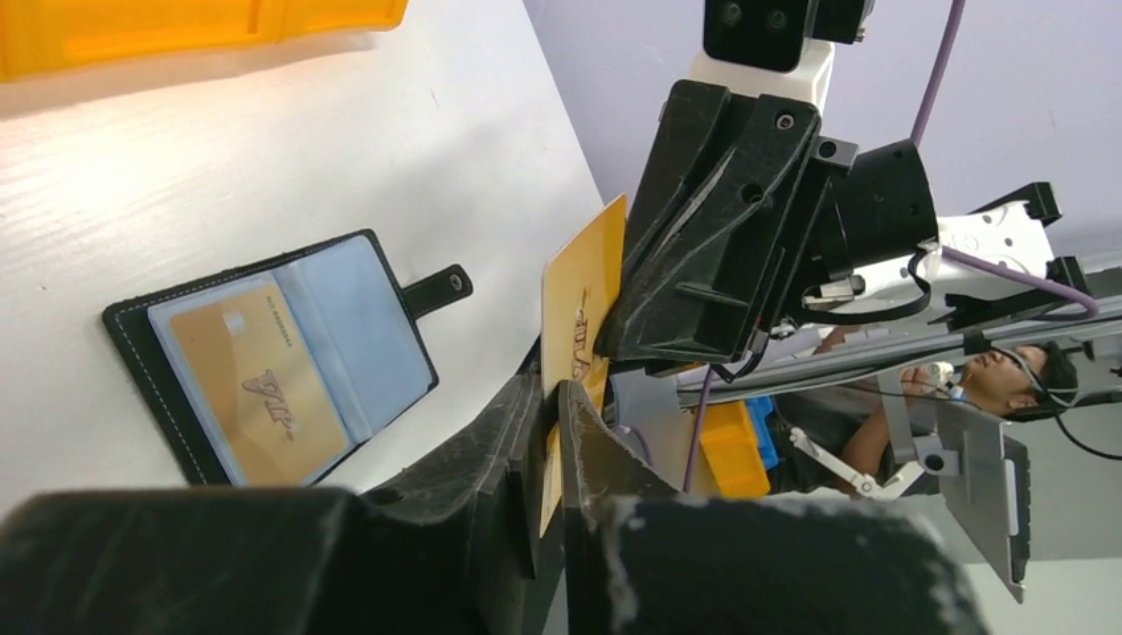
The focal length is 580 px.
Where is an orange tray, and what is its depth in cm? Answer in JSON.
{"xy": [60, 33], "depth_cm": 17.9}
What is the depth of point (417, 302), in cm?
36.1
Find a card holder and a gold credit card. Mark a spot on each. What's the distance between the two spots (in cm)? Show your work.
Card holder: at (274, 353), depth ≈ 25.6 cm
Gold credit card: at (240, 338), depth ≈ 24.3 cm
Difference across the image ≈ 1.1 cm
Depth difference = 25.6 - 24.3 = 1.3 cm
Distance = √(difference across the image² + depth difference²) = √(1.1² + 1.3²) = 1.7 cm
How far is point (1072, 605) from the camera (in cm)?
180.0
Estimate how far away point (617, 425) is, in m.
0.614
